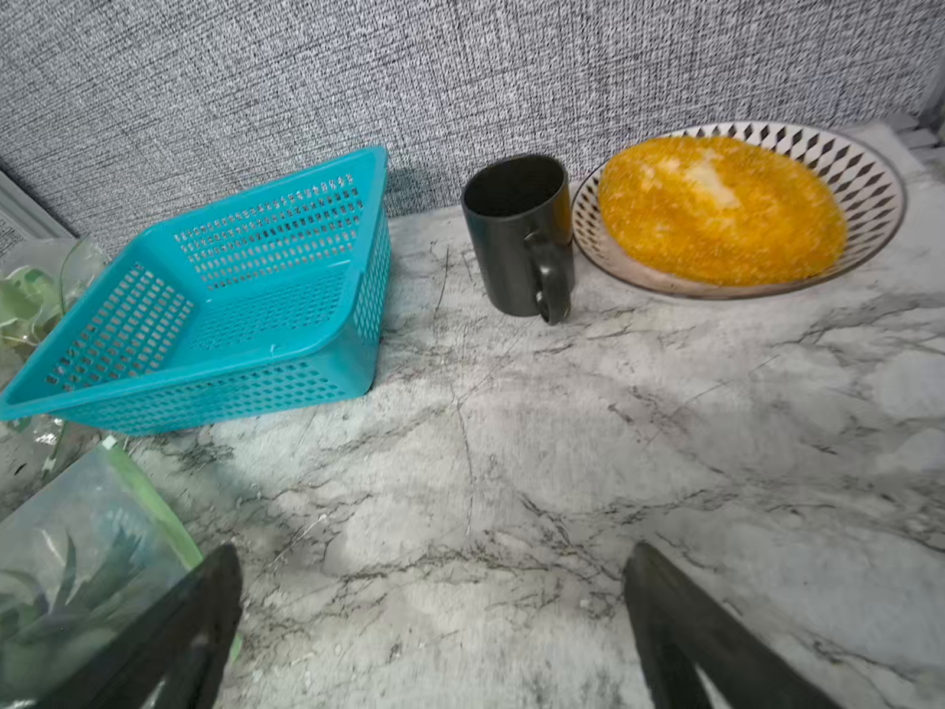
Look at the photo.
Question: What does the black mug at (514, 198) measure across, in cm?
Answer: I'd put it at 7.5 cm.

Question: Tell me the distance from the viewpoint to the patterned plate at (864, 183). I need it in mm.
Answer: Around 282 mm.

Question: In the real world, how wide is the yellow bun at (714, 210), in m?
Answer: Somewhere near 0.101 m.

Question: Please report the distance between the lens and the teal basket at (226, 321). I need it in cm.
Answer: I'd estimate 50.8 cm.

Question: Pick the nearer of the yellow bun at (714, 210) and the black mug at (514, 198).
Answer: The nearer one is the yellow bun.

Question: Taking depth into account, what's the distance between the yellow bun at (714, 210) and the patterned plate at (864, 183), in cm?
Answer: roughly 12.0 cm

